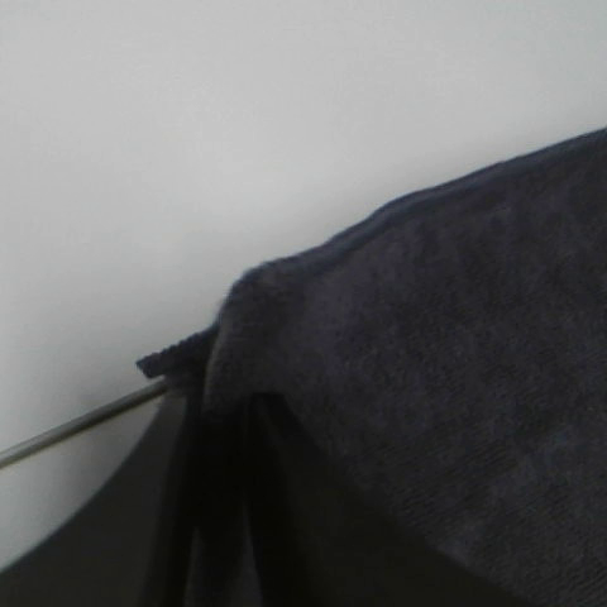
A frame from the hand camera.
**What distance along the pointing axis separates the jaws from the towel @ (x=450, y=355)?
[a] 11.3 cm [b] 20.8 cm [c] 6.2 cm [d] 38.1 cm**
[c] 6.2 cm

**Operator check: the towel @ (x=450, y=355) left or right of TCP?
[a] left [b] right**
[b] right

